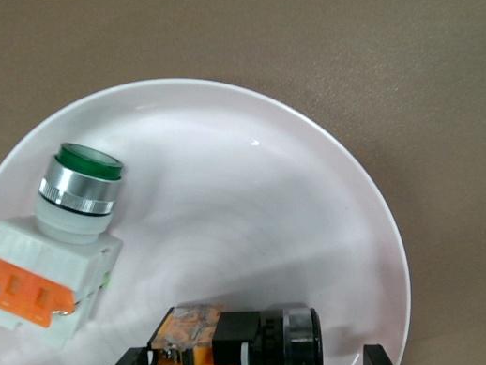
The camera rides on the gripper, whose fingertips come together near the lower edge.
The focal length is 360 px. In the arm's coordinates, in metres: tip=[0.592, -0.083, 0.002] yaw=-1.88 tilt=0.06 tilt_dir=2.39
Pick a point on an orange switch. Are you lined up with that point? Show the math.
Orange switch: pixel (235, 359)
Going straight down, the gripper lands at: (255, 352)
Gap right in the image: about -0.006 m
Gap up in the image: about 0.011 m
Image right, in the arm's axes = (cos(yaw), sin(yaw)) = (cos(-1.88), sin(-1.88)) = (-0.304, -0.953)
Image up, in the arm's axes = (-sin(yaw), cos(yaw)) = (0.953, -0.304)
Move = gap right * image right + gap up * image up = -0.006 * (-0.304, -0.953) + 0.011 * (0.953, -0.304) = (0.012, 0.002) m
New position = tip + move = (0.592, -0.083) + (0.012, 0.002) = (0.604, -0.081) m
Distance to move = sqrt(0.012^2 + 0.002^2) = 0.012 m
Lined up (within 0.02 m)? 0.012 < 0.02, so yes
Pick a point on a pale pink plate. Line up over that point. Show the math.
Pale pink plate: pixel (240, 208)
Going straight down, the gripper lands at: (255, 352)
Gap right in the image: about -0.006 m
Gap up in the image: about 0.064 m
Image right, in the arm's axes = (cos(yaw), sin(yaw)) = (cos(-1.88), sin(-1.88)) = (-0.304, -0.953)
Image up, in the arm's axes = (-sin(yaw), cos(yaw)) = (0.953, -0.304)
Move = gap right * image right + gap up * image up = -0.006 * (-0.304, -0.953) + 0.064 * (0.953, -0.304) = (0.063, -0.014) m
New position = tip + move = (0.592, -0.083) + (0.063, -0.014) = (0.655, -0.097) m
Distance to move = sqrt(0.063^2 + (-0.014)^2) = 0.065 m
Already lined up (within 0.02 m)? 0.065 >= 0.02, so no
